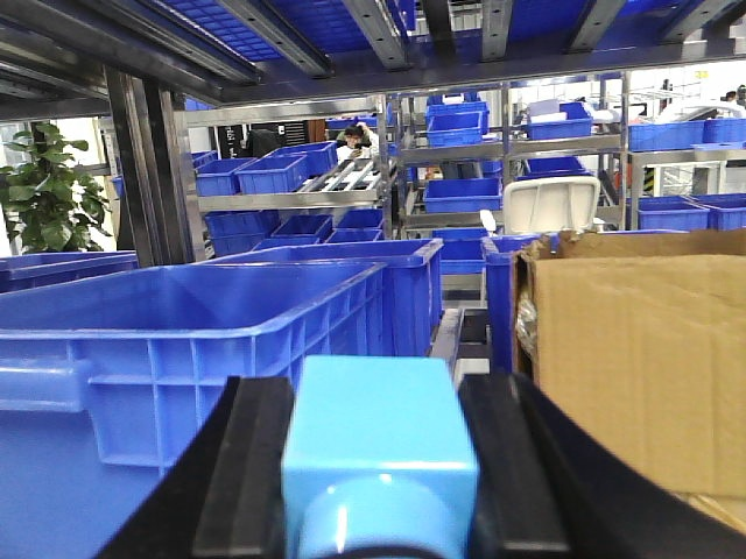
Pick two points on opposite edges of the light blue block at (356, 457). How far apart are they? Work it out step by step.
True size ≈ 2.9 cm
Opposite edges: (283, 457), (474, 457)
Size in the image = 474 - 283 = 191 px
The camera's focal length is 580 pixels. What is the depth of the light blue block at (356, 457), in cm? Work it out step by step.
Distance from the camera = focal length · true size / size in the image = 580 · 2.9 / 191 = 8.8 cm
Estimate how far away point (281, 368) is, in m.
0.357
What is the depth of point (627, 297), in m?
0.388
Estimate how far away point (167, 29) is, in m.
0.794
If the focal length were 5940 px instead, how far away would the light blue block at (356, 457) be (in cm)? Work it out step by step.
Distance from the camera = focal length · true size / size in the image = 5940 · 2.9 / 191 = 90.2 cm
